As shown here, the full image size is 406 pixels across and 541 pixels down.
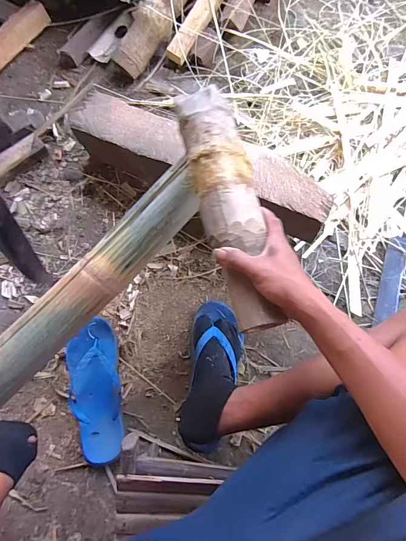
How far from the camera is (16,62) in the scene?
1.016 meters

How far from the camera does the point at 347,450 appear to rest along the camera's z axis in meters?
0.380

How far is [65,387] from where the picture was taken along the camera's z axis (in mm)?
755

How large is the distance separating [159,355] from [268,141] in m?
0.562

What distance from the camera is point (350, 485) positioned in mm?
354

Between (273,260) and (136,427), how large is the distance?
0.493 metres

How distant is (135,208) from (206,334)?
0.273 metres

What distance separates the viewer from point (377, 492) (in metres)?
0.342

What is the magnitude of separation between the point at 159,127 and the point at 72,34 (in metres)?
0.577

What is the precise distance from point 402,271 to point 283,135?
0.418 m

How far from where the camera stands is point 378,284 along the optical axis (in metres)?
0.742

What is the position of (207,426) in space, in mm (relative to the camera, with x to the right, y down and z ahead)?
(8, 254, 594)

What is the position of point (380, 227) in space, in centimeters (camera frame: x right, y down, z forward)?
(40.7, -10.0, 77.9)

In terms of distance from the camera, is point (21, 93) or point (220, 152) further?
point (21, 93)

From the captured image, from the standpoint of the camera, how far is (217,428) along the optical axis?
1.883 feet

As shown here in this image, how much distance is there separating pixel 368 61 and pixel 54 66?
892 mm

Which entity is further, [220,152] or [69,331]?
[69,331]

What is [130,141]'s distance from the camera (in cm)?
72.7

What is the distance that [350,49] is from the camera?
2.922ft

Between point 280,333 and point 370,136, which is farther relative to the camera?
point 370,136

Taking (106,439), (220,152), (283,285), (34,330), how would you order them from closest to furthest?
(283,285)
(220,152)
(34,330)
(106,439)

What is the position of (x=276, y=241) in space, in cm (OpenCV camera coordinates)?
(9.4, -3.8, 43.8)

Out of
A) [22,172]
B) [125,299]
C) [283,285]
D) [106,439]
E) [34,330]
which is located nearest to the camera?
[283,285]
